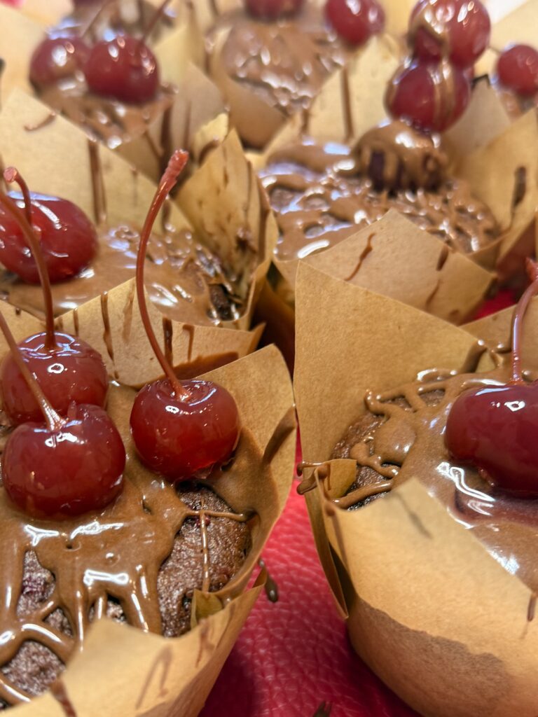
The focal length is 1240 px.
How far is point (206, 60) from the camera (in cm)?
42.2
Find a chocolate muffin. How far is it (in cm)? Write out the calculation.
Position in the image: (369, 192)
Edges: (264, 185), (490, 211)
Apparent span = √((490 − 264)² + (211 − 185)²) = 227 px
True span ≈ 6.2 cm
Distance from the camera = focal length × true span / apparent span = 1240 × 6.2 / 227 = 33.9 cm
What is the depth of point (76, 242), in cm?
28.2
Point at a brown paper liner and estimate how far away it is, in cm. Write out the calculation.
Position in the image: (401, 267)
Edges: (277, 261), (490, 287)
Apparent span = √((490 − 277)² + (287 − 261)²) = 215 px
True span ≈ 5.2 cm
Distance from the camera = focal length × true span / apparent span = 1240 × 5.2 / 215 = 30.0 cm
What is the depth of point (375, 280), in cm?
29.8
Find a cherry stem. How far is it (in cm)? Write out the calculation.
Position in the image: (141, 262)
Edges: (175, 393), (177, 150)
Apparent span = √((177 − 175)² + (393 − 150)²) = 243 px
True span ≈ 4.7 cm
Distance from the camera = focal length × true span / apparent span = 1240 × 4.7 / 243 = 24.0 cm
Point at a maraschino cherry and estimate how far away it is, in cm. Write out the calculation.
Position in the image: (174, 403)
Edges: (174, 153), (188, 477)
Apparent span = √((188 − 174)² + (477 − 153)²) = 324 px
True span ≈ 6.2 cm
Distance from the camera = focal length × true span / apparent span = 1240 × 6.2 / 324 = 23.7 cm
